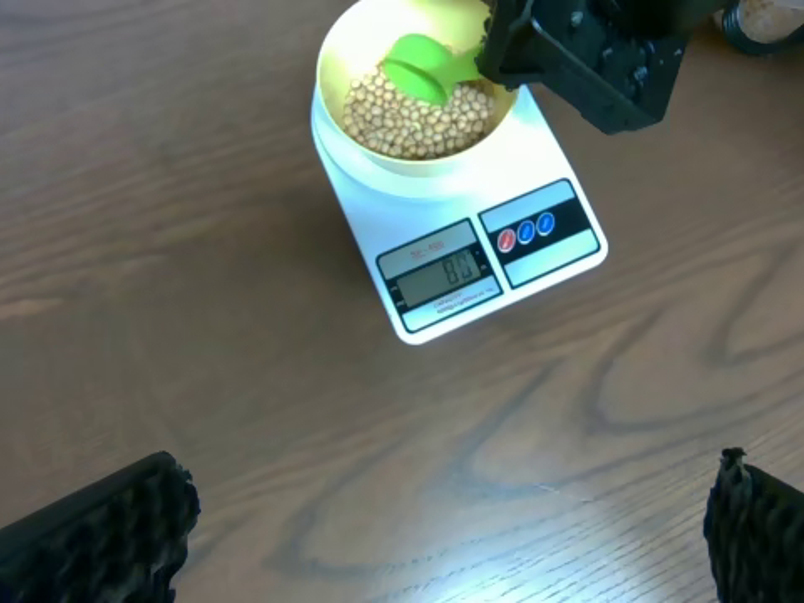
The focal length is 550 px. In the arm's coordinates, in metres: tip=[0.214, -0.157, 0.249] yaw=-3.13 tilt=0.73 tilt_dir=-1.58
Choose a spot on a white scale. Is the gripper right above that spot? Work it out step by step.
White scale: at (476, 233)
Spot straight below the gripper: (444, 464)
Gap right in the picture ≈ 0.018 m
Gap up in the picture ≈ 0.146 m
Picture right, in the arm's axes = (cos(yaw), sin(yaw)) = (cos(-3.13), sin(-3.13)) = (-1.000, -0.012)
Picture up, in the arm's axes = (-sin(yaw), cos(yaw)) = (0.012, -1.000)
Move = gap right × picture right + gap up × picture up = 0.018 × (-1.000, -0.012) + 0.146 × (0.012, -1.000) = (-0.016, -0.146) m
Goal = tip + move = (0.214, -0.157) + (-0.016, -0.146) = (0.198, -0.303) m
Length of the move = √((-0.016)² + (-0.146)²) = 0.147 m
Lined up (within 0.02 m)? 0.147 ≥ 0.02, so no
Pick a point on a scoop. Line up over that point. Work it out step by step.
Scoop: at (424, 69)
Spot straight below the gripper: (444, 464)
Gap right in the picture ≈ -0.015 m
Gap up in the picture ≈ 0.217 m
Picture right, in the arm's axes = (cos(yaw), sin(yaw)) = (cos(-3.13), sin(-3.13)) = (-1.000, -0.012)
Picture up, in the arm's axes = (-sin(yaw), cos(yaw)) = (0.012, -1.000)
Move = gap right × picture right + gap up × picture up = -0.015 × (-1.000, -0.012) + 0.217 × (0.012, -1.000) = (0.018, -0.217) m
Goal = tip + move = (0.214, -0.157) + (0.018, -0.217) = (0.232, -0.374) m
Length of the move = √(0.018² + (-0.217)²) = 0.218 m
Lined up to begin with (within 0.02 m)? 0.218 ≥ 0.02, so no
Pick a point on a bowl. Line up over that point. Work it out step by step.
Bowl: at (449, 30)
Spot straight below the gripper: (444, 464)
Gap right in the picture ≈ -0.002 m
Gap up in the picture ≈ 0.266 m
Picture right, in the arm's axes = (cos(yaw), sin(yaw)) = (cos(-3.13), sin(-3.13)) = (-1.000, -0.012)
Picture up, in the arm's axes = (-sin(yaw), cos(yaw)) = (0.012, -1.000)
Move = gap right × picture right + gap up × picture up = -0.002 × (-1.000, -0.012) + 0.266 × (0.012, -1.000) = (0.005, -0.266) m
Goal = tip + move = (0.214, -0.157) + (0.005, -0.266) = (0.219, -0.423) m
Length of the move = √(0.005² + (-0.266)²) = 0.266 m
Lined up to begin with (within 0.02 m)? 0.266 ≥ 0.02, so no
